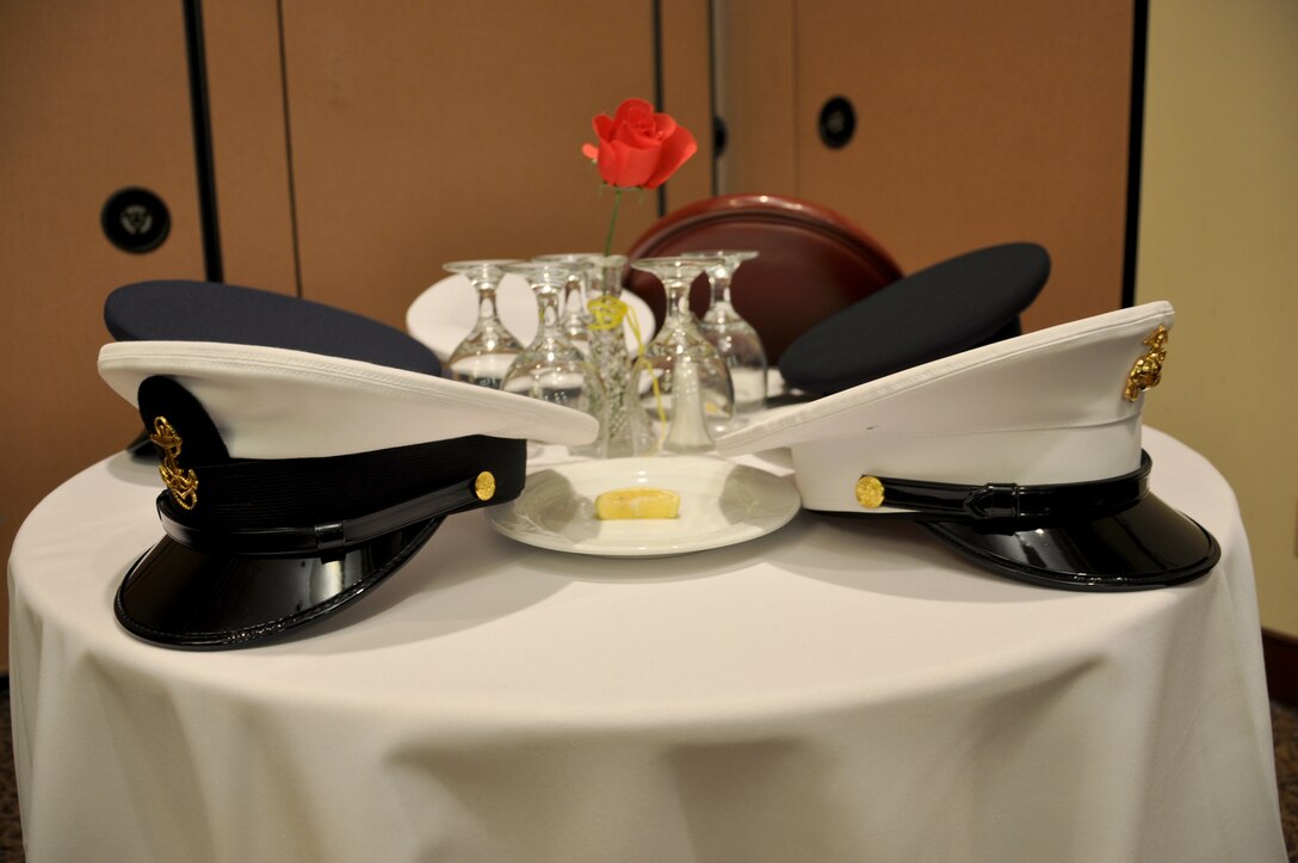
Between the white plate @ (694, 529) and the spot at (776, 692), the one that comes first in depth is the spot at (776, 692).
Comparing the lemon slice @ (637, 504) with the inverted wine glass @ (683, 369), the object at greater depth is the inverted wine glass.
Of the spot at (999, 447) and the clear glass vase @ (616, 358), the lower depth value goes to the spot at (999, 447).
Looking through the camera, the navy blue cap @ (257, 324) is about 41.1 in away.
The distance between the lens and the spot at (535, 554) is 32.4 in.
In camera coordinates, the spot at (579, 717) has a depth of 25.5 in.
